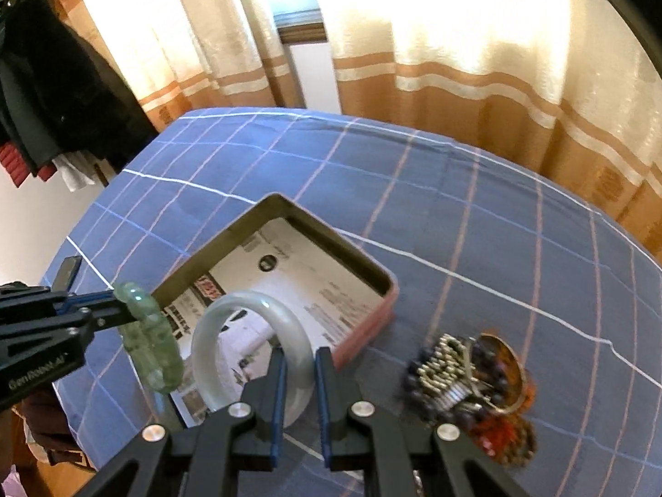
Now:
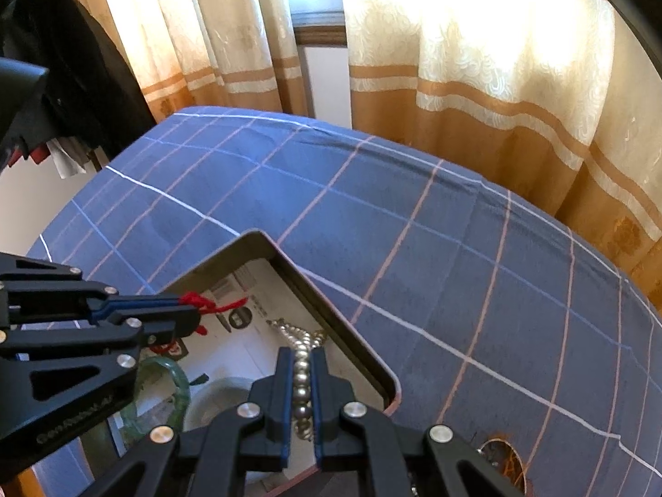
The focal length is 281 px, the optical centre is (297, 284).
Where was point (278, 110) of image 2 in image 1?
[273, 105]
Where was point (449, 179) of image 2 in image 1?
[423, 144]
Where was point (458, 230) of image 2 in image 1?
[433, 181]
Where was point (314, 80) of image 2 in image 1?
[302, 75]
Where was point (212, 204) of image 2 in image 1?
[232, 185]
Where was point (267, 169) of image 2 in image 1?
[274, 153]
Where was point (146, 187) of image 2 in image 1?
[168, 180]
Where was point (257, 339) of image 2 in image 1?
[284, 276]
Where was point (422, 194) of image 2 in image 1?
[402, 157]
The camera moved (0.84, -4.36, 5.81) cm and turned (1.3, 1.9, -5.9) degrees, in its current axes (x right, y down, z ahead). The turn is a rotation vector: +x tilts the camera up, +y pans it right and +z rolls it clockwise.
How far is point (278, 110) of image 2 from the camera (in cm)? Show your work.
In image 1: (273, 105)
Lens distortion: too large to triangulate
Estimated depth ≈ 65.6 cm
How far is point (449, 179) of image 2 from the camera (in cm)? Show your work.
In image 1: (423, 144)
Lens distortion: too large to triangulate
Estimated depth ≈ 24.3 cm
